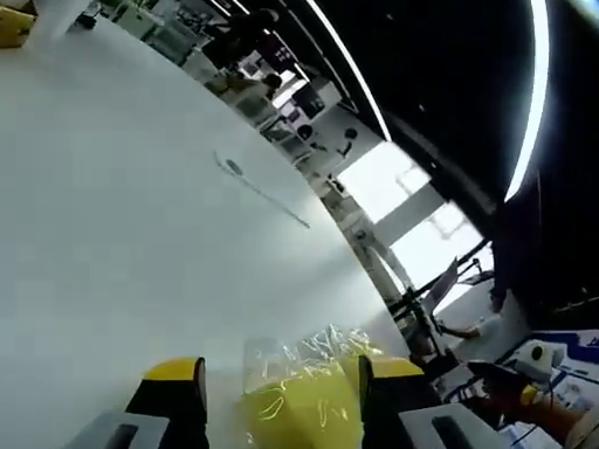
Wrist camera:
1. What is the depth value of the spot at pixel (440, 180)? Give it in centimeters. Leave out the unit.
480.7
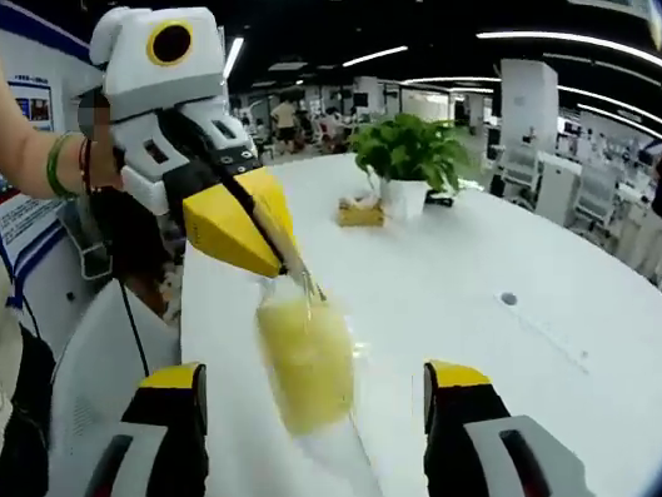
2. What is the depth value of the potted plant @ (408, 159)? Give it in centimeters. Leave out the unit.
66.1
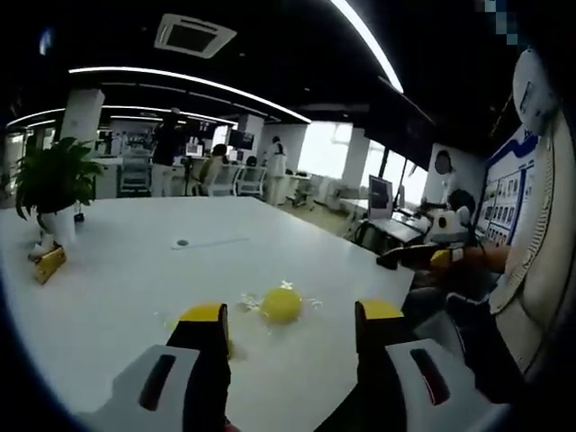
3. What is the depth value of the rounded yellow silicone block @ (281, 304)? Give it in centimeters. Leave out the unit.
35.2
